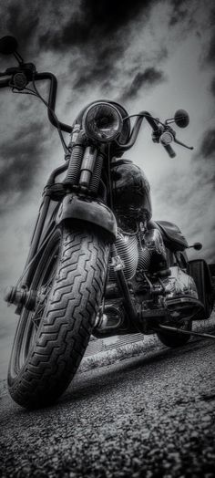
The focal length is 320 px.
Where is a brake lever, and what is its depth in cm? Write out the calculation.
Pixel: (175, 140)
Endpoints: (165, 128), (192, 149)
Span in the image = sqrt((192 - 165)**2 + (149 - 128)**2) = 34 px
Real span ~ 19.0 cm
Depth = focal length * real span / span in the image = 320 * 19.0 / 34 = 178.8 cm
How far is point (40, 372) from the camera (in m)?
0.929
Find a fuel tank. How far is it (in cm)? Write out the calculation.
Pixel: (130, 192)
Endpoints: (123, 159), (136, 223)
Span in the image = sqrt((136 - 123)**2 + (223 - 159)**2) = 65 px
Real span ~ 30.9 cm
Depth = focal length * real span / span in the image = 320 * 30.9 / 65 = 152.1 cm
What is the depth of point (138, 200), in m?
1.500
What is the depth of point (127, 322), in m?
1.260
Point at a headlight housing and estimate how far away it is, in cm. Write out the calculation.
Pixel: (102, 122)
Endpoints: (87, 109), (118, 135)
Span in the image = sqrt((118 - 87)**2 + (135 - 109)**2) = 40 px
Real span ~ 16.9 cm
Depth = focal length * real span / span in the image = 320 * 16.9 / 40 = 135.2 cm
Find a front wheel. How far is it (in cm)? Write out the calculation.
Pixel: (57, 316)
Endpoints: (28, 406), (87, 229)
Span in the image = sqrt((87 - 28)**2 + (406 - 229)**2) = 187 px
Real span ~ 57.8 cm
Depth = focal length * real span / span in the image = 320 * 57.8 / 187 = 98.9 cm
